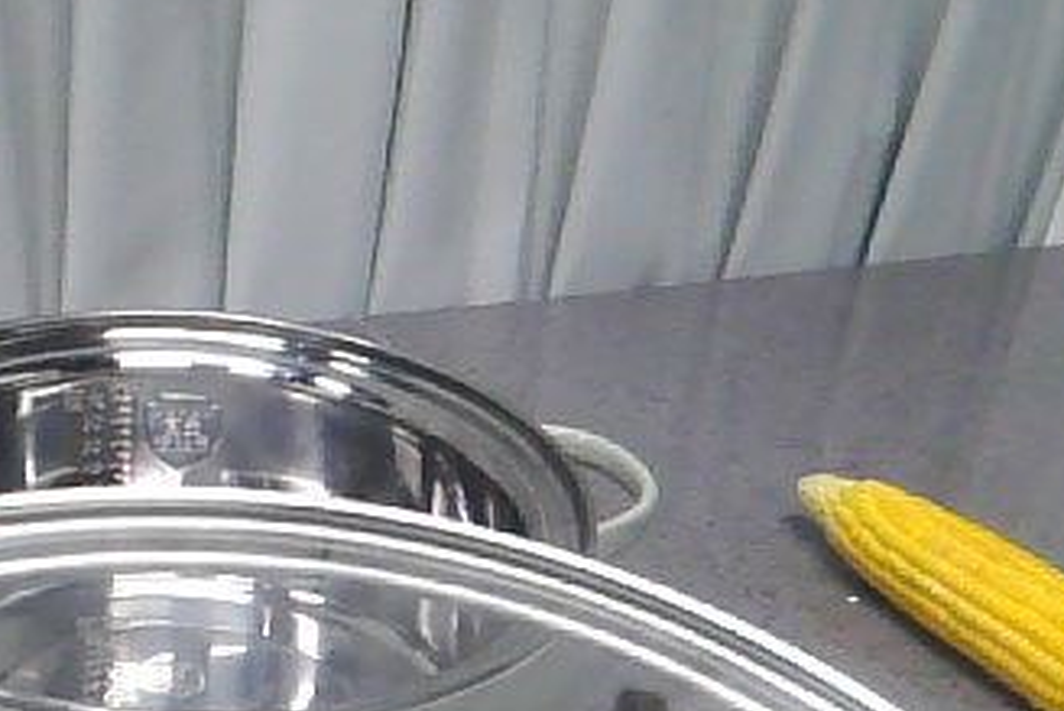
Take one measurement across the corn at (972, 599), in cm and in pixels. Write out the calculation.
Actual size ≈ 5.1 cm
Endpoints: (947, 641), (1010, 539)
Apparent size = sqrt((1010 - 947)^2 + (641 - 539)^2) = 120 px
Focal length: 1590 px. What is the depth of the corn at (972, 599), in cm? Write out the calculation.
Depth = focal length * actual size / apparent size = 1590 * 5.1 / 120 = 67.6 cm
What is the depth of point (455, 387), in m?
0.529
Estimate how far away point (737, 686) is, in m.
0.191
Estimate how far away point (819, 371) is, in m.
0.925
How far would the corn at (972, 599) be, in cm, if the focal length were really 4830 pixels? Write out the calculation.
Depth = focal length * actual size / apparent size = 4830 * 5.1 / 120 = 205.3 cm
